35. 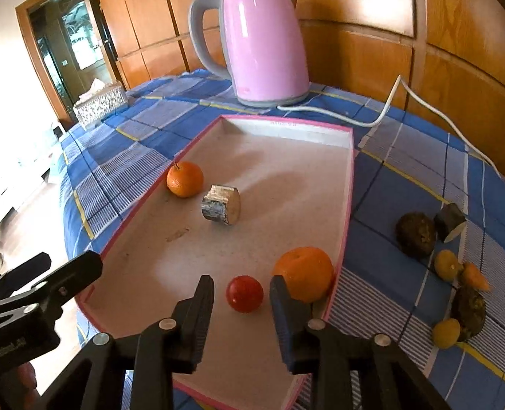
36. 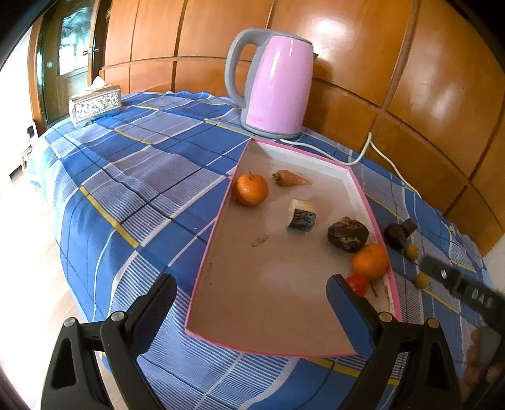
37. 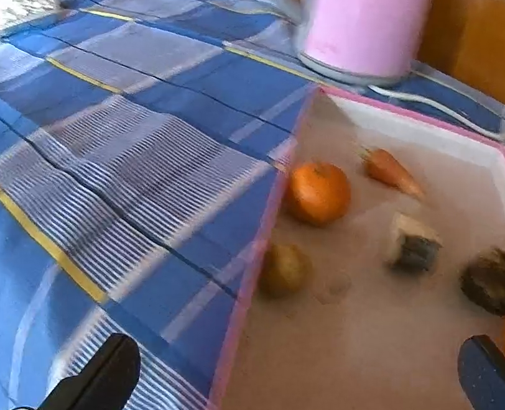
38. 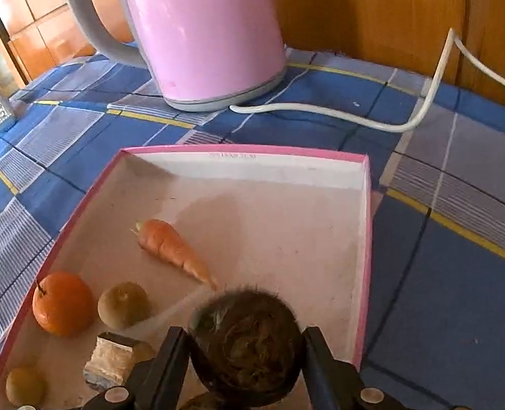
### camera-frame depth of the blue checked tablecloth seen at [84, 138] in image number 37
The z-distance from the camera to the blue checked tablecloth seen at [84, 138] in image number 37 is 28.1 cm.

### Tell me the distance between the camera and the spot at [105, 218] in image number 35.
The image puts the spot at [105, 218] in image number 35 at a depth of 23.5 cm.

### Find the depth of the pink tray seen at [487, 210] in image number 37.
Seen from the camera, the pink tray seen at [487, 210] in image number 37 lies at a depth of 26.2 cm.

